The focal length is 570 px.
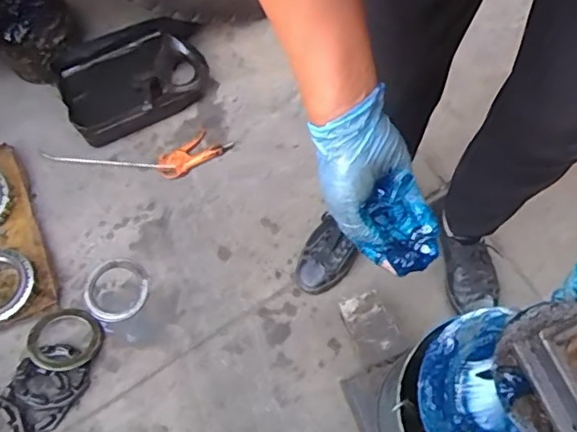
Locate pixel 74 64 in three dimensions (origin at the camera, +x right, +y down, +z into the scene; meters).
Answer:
(-0.469, -0.333, 1.276)

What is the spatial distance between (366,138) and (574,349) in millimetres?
214

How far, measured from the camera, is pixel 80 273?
1107 millimetres

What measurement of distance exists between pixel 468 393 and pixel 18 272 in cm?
88.0

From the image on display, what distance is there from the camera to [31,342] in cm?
103.1

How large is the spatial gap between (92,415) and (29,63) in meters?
0.716

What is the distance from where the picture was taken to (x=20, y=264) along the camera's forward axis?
1.102 m

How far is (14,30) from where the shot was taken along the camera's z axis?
4.134 feet

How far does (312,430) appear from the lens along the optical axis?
975 millimetres

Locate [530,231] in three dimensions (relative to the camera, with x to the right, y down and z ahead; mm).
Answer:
(472, 31, 1085)

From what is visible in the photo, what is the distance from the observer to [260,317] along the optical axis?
1064 millimetres

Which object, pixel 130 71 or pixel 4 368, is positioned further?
pixel 130 71

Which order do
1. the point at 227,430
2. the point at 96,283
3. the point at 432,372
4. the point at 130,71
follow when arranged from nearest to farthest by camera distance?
the point at 432,372
the point at 227,430
the point at 96,283
the point at 130,71

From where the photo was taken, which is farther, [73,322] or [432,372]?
[73,322]

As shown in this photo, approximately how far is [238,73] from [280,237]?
1.304ft

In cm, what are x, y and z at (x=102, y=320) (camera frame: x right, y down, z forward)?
(-34.5, 19.6, 107.1)

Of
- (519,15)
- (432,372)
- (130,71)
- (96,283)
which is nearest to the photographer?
(432,372)

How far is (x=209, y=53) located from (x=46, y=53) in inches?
13.33

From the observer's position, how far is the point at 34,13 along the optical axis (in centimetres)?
126.5

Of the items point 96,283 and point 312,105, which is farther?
point 96,283

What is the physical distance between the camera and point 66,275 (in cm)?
110.5

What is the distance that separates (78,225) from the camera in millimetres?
1142

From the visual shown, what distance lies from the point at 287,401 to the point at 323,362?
93 millimetres
